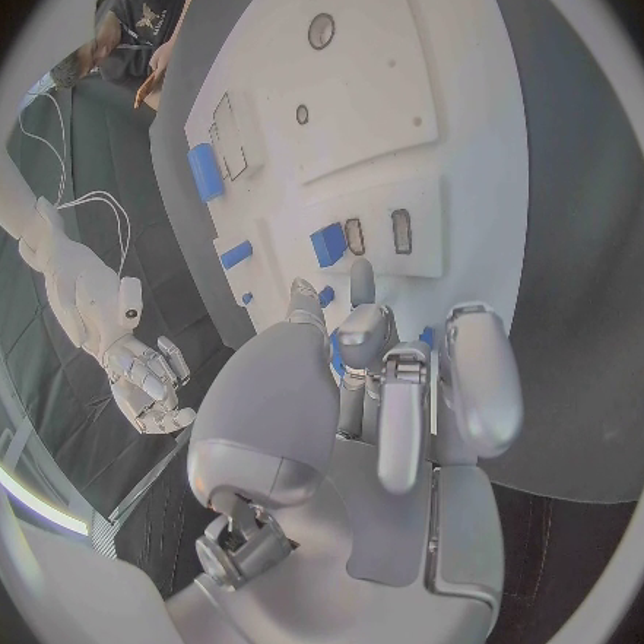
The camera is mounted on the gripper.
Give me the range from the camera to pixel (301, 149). Depth: 13.3 cm.
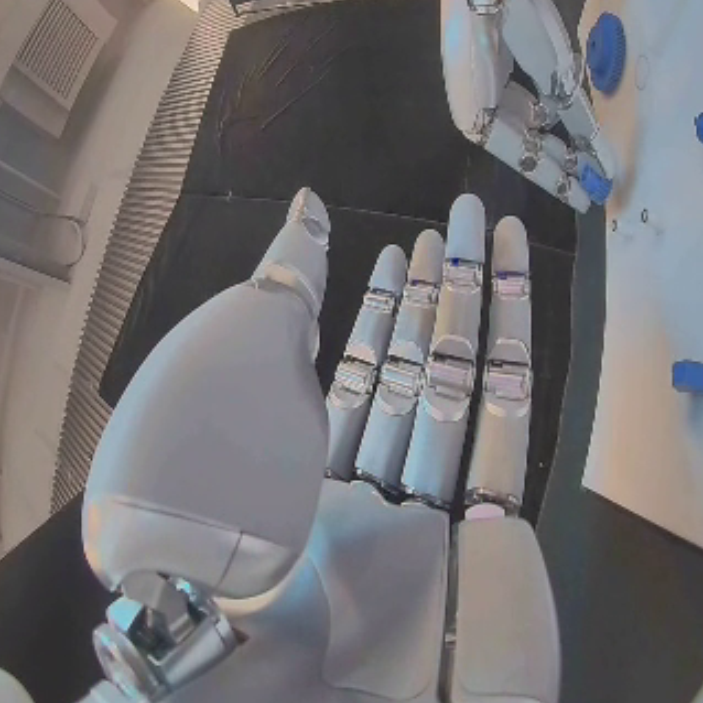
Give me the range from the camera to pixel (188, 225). Depth: 90.4 cm.
